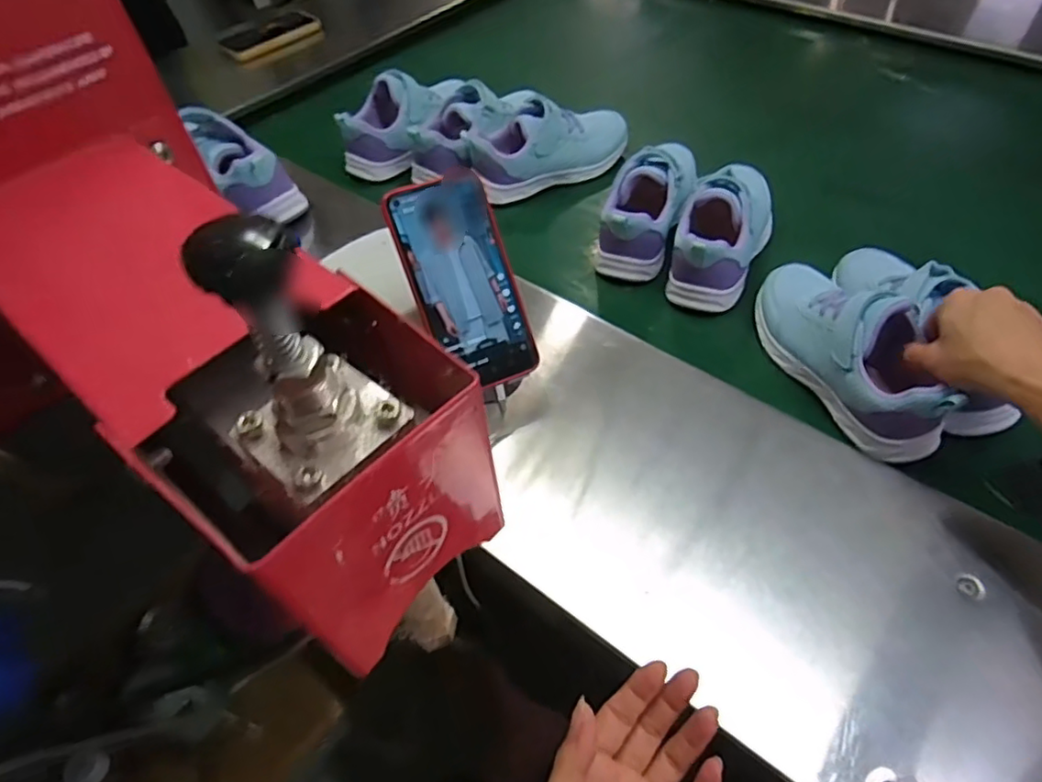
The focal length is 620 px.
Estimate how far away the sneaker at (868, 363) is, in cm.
53.4
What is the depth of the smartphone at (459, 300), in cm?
47.7
